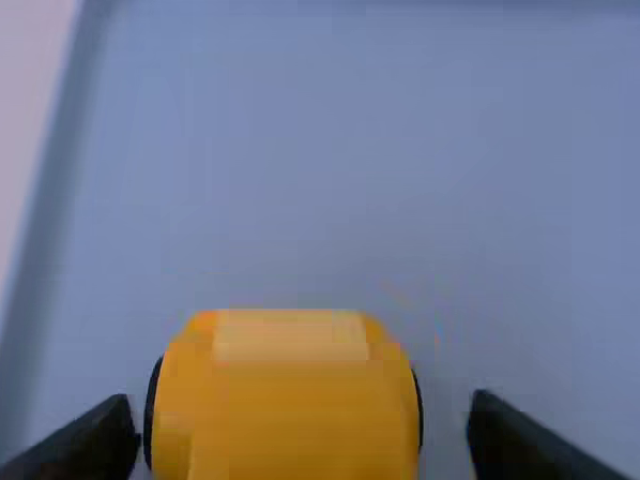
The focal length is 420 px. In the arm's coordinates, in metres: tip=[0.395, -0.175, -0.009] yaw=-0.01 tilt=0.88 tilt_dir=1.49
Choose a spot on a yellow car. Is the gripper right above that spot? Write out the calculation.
Yellow car: at (286, 429)
Where the gripper would land: (301, 416)
Gap right in the picture ≈ -0.005 m
Gap up in the picture ≈ -0.004 m
Picture right, in the arm's axes = (cos(yaw), sin(yaw)) = (cos(-0.01), sin(-0.01)) = (1.000, -0.010)
Picture up, in the arm's axes = (-sin(yaw), cos(yaw)) = (0.010, 1.000)
Move = gap right × picture right + gap up × picture up = -0.005 × (1.000, -0.010) + (-0.004) × (0.010, 1.000) = (-0.005, -0.004) m
Target = tip + move = (0.395, -0.175) + (-0.005, -0.004) = (0.390, -0.179) m
Length of the move = √((-0.005)² + (-0.004)²) = 0.006 m
Lined up (within 0.02 m)? 0.006 < 0.02, so yes
